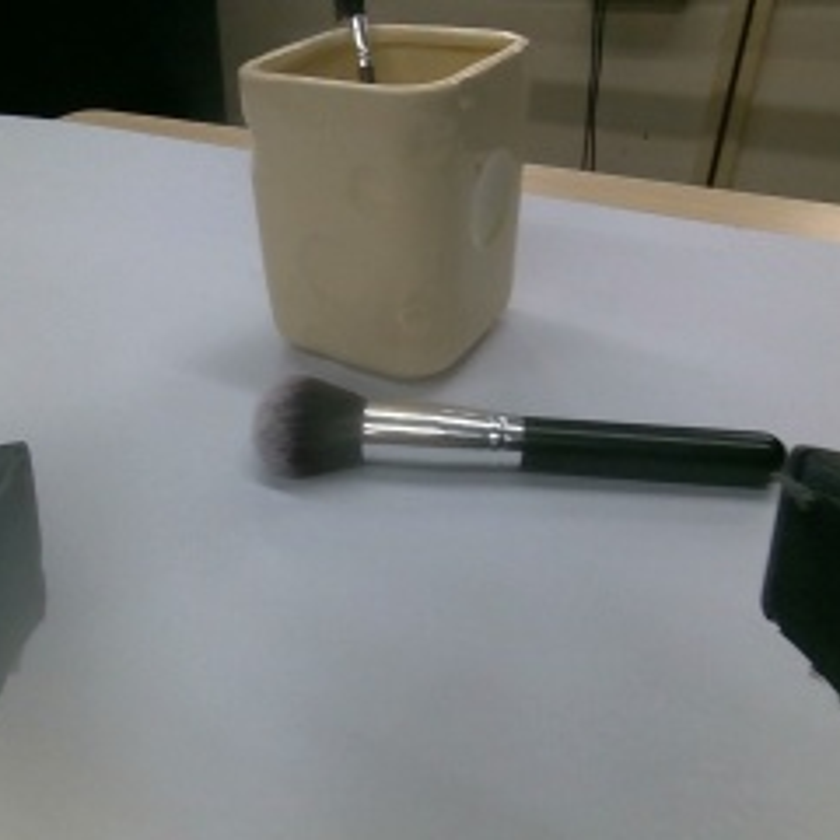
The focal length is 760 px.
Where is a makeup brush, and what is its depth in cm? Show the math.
Location: (320, 428)
Edge pixels: (256, 425), (774, 438)
Apparent size = sqrt((774 - 256)**2 + (438 - 425)**2) = 518 px
Real size ~ 15.9 cm
Depth = focal length * real size / apparent size = 760 * 15.9 / 518 = 23.3 cm
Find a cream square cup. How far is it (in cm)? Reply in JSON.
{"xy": [386, 173], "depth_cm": 23.4}
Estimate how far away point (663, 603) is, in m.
0.20
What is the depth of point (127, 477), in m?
0.26
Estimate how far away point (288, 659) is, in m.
0.20
